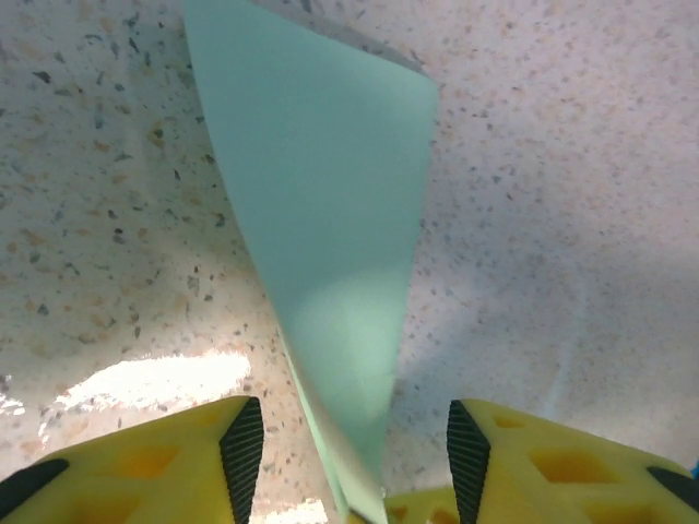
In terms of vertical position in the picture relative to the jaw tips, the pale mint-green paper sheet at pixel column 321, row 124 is further up.
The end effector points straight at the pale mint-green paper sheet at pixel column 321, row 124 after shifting 10 millimeters left and 53 millimeters up.
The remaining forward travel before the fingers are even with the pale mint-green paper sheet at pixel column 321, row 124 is 57 millimeters.
